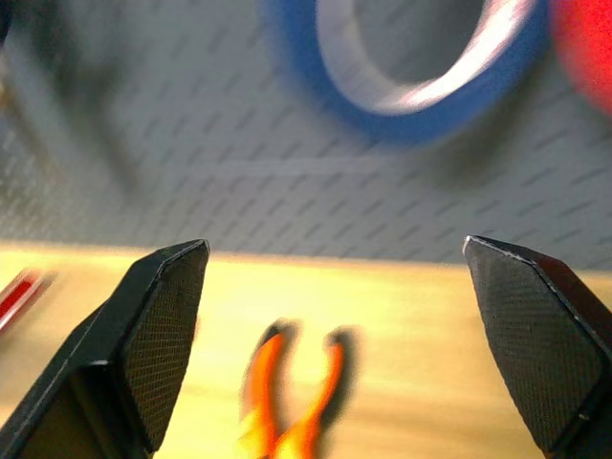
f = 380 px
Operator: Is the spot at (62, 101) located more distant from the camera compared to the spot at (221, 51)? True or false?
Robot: true
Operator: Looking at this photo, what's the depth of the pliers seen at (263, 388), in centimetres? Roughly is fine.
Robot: 23
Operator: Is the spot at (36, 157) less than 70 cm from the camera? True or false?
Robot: true
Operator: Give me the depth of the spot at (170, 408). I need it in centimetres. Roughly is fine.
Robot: 7
